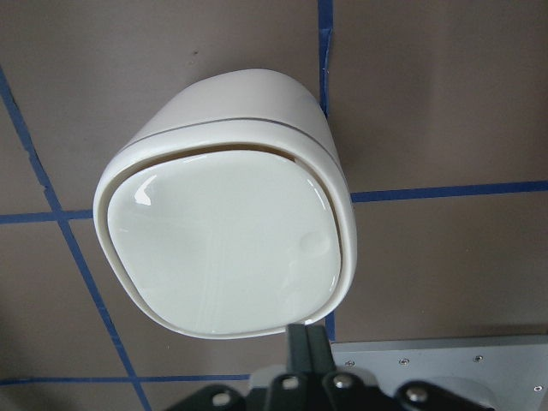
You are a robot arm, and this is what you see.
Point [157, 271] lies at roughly 20.4cm from the camera.
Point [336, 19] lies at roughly 26.4cm from the camera.
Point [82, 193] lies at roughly 34.5cm from the camera.
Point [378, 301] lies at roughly 40.4cm from the camera.
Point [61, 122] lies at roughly 30.9cm from the camera.
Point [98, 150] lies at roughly 32.2cm from the camera.
